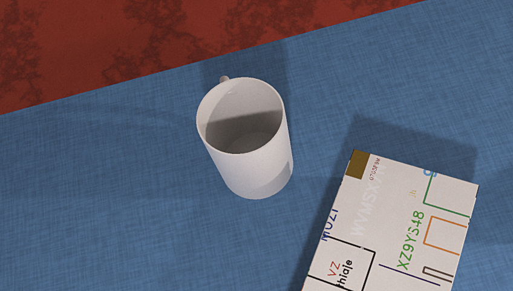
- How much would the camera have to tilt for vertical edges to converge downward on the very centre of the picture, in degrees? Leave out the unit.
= 28
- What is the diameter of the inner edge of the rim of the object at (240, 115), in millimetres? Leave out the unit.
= 78
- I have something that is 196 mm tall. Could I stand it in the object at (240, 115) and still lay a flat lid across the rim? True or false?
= False.
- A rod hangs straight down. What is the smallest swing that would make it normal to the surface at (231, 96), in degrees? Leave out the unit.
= 89
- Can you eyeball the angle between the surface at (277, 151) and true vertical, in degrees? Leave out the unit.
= 1
